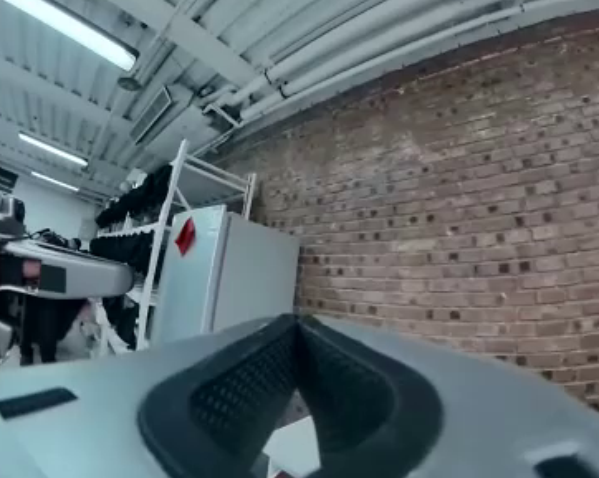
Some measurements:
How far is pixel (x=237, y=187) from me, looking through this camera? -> 1.81 meters
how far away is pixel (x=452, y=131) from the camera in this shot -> 1.02 meters
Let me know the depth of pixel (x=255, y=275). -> 1.17 meters
